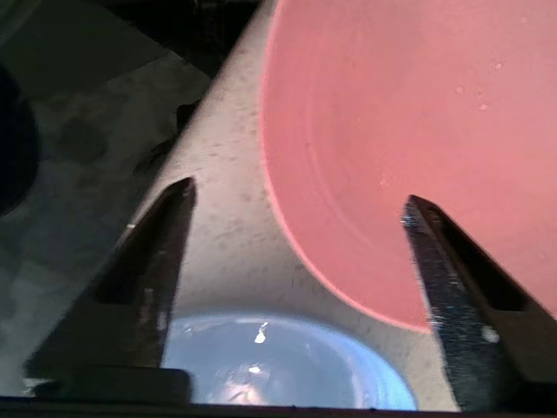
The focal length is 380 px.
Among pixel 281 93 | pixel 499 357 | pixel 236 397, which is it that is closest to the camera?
pixel 499 357

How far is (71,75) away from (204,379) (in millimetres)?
164

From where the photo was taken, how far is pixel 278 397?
222 mm

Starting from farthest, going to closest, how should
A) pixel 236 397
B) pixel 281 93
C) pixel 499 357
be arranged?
pixel 236 397
pixel 281 93
pixel 499 357

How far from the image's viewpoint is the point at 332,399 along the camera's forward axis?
8.95 inches

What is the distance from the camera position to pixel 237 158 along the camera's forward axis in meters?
0.17

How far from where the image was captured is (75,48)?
0.483 ft

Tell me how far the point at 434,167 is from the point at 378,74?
53 mm

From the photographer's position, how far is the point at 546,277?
8.19 inches

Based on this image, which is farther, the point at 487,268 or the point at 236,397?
the point at 236,397

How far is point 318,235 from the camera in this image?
0.18m

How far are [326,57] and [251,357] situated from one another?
156 millimetres

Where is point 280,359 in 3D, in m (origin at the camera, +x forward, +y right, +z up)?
(0.210, 0.001, -0.084)

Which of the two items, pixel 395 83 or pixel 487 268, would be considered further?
pixel 395 83

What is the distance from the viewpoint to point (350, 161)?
6.92 inches

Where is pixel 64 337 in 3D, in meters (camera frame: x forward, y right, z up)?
(0.066, -0.038, -0.023)

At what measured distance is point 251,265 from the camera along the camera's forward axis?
18.7 centimetres

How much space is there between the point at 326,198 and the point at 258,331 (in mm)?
79

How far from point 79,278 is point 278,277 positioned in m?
0.10

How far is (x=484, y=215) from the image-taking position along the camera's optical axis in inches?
7.63

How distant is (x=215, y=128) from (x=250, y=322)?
0.10 metres

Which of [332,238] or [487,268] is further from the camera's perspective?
[332,238]

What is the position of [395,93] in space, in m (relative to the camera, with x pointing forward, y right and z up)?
(0.169, 0.052, 0.051)
